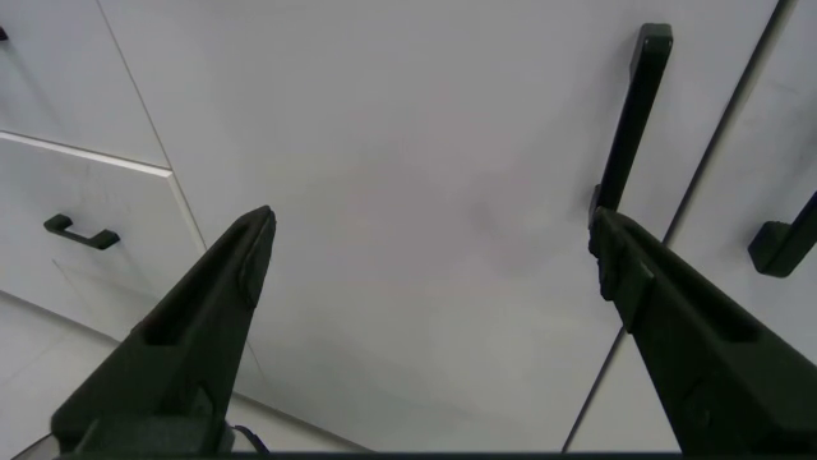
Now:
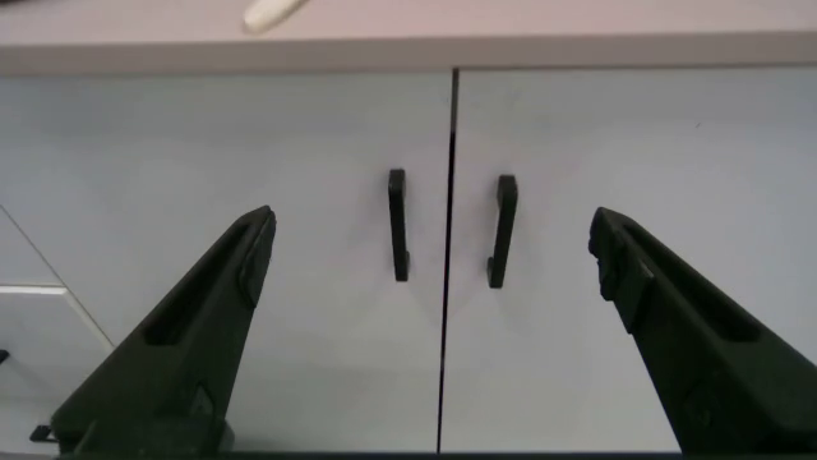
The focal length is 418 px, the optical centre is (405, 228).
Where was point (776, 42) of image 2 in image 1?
out of view
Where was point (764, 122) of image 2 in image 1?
out of view
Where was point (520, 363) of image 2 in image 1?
hidden
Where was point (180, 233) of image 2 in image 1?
[301, 112]
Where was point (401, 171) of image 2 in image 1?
[675, 27]
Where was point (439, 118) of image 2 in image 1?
out of view
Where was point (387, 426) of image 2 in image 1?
[490, 429]
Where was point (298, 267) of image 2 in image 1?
[440, 188]
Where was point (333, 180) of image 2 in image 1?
[539, 44]
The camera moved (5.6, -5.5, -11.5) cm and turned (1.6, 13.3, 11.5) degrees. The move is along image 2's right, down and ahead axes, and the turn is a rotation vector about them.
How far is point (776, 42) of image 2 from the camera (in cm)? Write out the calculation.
Same point in image 1: out of view, so can't triangulate
Depth ~ 24.6 cm
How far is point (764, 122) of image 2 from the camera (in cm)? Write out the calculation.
Same point in image 1: out of view, so can't triangulate
Depth ~ 27.7 cm
